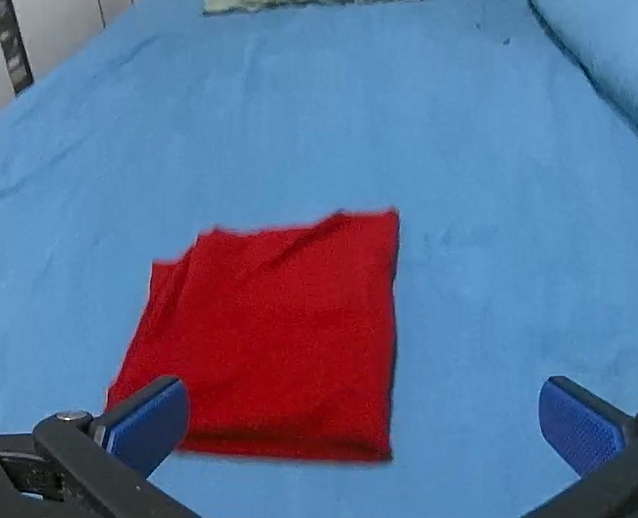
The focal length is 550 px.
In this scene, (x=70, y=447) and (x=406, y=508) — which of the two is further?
(x=406, y=508)

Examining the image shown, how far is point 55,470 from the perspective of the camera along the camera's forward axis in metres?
0.08

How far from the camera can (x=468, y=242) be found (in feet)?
2.00

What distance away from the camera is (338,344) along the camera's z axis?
0.48 m

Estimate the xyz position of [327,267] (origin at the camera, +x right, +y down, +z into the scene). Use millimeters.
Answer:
(8, 8, 566)

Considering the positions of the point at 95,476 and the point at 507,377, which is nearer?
the point at 95,476

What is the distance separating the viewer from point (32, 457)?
0.08 metres

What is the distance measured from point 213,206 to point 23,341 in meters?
0.30

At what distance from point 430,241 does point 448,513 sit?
33.2 centimetres

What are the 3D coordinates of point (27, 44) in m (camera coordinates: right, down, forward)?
(-0.956, -0.698, 1.516)

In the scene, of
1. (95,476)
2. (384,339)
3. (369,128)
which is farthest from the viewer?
(369,128)

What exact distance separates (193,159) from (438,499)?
633mm

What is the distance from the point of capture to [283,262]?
1.896 ft

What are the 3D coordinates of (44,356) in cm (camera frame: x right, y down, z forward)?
(-28.5, 9.7, 51.3)

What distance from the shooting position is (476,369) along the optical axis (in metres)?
0.46

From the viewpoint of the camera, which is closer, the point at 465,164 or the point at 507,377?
the point at 507,377

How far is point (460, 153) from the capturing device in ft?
2.55

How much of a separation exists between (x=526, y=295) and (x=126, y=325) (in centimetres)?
40.9

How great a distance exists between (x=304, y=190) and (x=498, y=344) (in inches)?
13.89

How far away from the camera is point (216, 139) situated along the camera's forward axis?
2.875 ft

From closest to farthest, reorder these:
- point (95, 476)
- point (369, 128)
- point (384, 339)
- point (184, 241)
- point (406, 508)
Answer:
point (95, 476)
point (406, 508)
point (384, 339)
point (184, 241)
point (369, 128)

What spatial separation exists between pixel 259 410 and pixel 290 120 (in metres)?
0.60

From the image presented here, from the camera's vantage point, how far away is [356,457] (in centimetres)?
39.9
